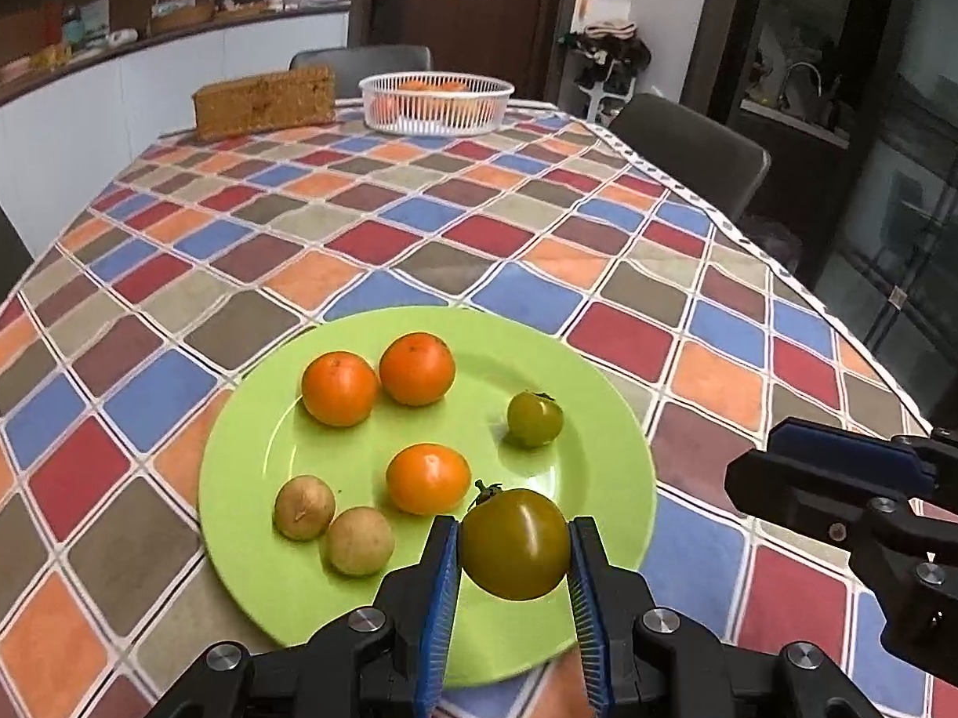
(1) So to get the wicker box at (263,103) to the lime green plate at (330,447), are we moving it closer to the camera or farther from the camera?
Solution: closer
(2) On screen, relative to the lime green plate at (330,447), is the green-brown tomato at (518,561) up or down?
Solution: down
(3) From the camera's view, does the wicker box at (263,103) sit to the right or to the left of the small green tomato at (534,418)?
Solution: left
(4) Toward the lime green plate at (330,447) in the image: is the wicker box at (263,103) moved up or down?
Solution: down
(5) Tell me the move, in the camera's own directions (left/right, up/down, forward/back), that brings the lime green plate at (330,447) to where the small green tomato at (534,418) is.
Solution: 4.0 inches right; 0.6 inches up; 0.2 inches forward
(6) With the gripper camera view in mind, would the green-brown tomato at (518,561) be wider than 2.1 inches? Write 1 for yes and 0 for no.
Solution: 0
